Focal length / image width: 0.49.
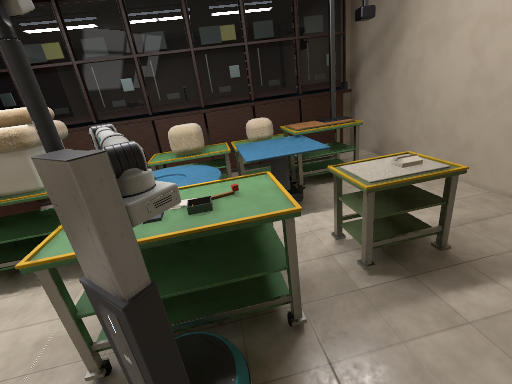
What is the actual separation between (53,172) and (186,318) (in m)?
1.246

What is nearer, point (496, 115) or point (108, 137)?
point (108, 137)

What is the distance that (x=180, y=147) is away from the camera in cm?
362.3

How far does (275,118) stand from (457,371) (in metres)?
4.382

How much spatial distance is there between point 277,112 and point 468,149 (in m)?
2.992

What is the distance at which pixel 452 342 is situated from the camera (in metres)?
1.464

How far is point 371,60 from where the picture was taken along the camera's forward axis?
185.26 inches

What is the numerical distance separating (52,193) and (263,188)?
1.149 metres

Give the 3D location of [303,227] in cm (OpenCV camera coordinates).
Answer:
(52.1, 38.9, 283.3)

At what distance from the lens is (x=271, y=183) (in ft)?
5.851

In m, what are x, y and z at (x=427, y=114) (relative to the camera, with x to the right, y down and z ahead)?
(2.479, -1.120, 3.735)

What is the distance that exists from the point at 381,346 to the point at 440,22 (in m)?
3.885

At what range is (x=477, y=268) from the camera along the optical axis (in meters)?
1.958

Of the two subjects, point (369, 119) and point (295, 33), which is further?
point (369, 119)

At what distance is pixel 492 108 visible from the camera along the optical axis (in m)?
2.876

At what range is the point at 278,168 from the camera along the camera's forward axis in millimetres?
3229

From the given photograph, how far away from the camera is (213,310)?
1.643 meters

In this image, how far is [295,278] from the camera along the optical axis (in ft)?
5.021

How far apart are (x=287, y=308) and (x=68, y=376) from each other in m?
1.417

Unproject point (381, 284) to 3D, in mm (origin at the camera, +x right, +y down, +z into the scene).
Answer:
(938, 691, 1931)

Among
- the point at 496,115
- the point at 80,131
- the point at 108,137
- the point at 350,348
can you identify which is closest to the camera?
the point at 108,137

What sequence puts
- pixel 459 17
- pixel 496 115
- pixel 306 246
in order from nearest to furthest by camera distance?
pixel 306 246 < pixel 496 115 < pixel 459 17

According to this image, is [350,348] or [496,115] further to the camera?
[496,115]
